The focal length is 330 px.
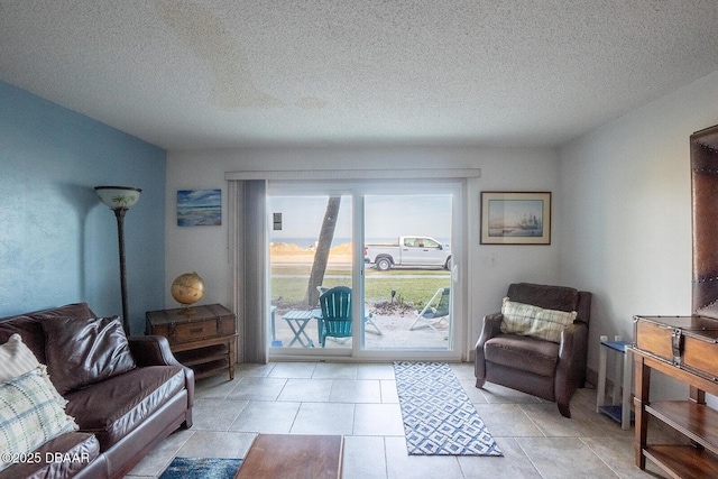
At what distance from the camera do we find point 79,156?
8.87ft

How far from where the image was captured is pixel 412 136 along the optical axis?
332 centimetres

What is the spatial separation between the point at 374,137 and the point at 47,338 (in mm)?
2951

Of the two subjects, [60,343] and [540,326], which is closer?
[60,343]

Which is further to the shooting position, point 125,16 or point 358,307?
point 358,307

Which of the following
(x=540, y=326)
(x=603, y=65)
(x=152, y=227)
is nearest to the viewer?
(x=603, y=65)

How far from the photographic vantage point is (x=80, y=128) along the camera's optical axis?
2.72m

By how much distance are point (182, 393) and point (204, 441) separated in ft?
1.20

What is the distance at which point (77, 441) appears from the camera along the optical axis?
5.16ft

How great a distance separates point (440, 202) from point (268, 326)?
2440 millimetres

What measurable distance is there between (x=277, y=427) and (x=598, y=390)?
8.39ft

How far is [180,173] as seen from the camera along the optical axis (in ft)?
12.6

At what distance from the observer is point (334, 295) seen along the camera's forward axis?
3.87 metres

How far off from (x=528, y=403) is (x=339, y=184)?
279 centimetres

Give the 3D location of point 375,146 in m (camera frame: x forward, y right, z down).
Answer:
(3.68, 0.18, -1.02)

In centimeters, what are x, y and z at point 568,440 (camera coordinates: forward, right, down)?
(233, 146, 140)

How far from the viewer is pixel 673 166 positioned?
234 cm

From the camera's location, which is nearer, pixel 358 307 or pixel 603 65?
pixel 603 65

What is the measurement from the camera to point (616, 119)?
2.86 metres

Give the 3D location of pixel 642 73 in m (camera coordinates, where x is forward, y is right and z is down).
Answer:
(2.05, 1.73, -1.02)

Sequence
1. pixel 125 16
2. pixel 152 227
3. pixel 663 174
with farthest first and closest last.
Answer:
pixel 152 227 → pixel 663 174 → pixel 125 16

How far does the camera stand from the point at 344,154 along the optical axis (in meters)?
3.76

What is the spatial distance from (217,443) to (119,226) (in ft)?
6.38
